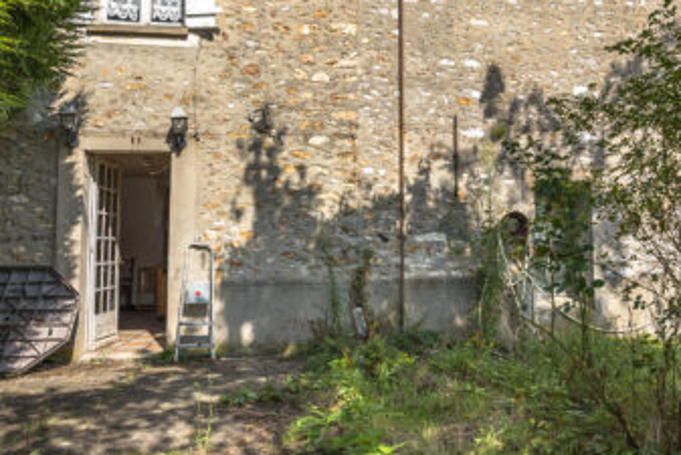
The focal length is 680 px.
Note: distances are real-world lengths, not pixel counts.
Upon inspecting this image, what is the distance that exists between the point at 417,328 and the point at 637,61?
4233 millimetres

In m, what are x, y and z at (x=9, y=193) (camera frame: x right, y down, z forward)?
(-3.32, -0.40, 7.51)

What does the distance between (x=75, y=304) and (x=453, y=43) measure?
485 centimetres

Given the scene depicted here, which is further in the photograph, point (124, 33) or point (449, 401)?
point (124, 33)

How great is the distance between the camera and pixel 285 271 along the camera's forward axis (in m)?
7.64

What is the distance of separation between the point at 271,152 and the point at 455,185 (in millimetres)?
2095

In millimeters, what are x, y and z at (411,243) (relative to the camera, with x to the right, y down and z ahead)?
(837, 161, 7704)

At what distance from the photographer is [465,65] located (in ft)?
25.4

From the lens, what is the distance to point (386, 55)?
25.2 ft

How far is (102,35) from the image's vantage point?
295 inches

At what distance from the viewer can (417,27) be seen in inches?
303

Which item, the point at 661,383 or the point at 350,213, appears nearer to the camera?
the point at 661,383

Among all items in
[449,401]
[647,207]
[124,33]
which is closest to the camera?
[647,207]

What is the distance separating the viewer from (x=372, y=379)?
19.0 feet

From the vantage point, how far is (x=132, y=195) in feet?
41.7

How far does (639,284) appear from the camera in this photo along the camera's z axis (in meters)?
3.56

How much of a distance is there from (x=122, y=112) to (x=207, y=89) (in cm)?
89

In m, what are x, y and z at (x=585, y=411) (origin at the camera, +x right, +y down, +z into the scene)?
(1.36, 1.01, 3.72)

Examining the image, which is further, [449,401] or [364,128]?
[364,128]

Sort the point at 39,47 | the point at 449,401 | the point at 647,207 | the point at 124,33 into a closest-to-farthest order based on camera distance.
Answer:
the point at 647,207, the point at 449,401, the point at 39,47, the point at 124,33

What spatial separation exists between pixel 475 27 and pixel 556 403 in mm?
5111

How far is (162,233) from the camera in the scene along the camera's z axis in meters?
12.7

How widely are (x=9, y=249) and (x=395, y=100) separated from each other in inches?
169
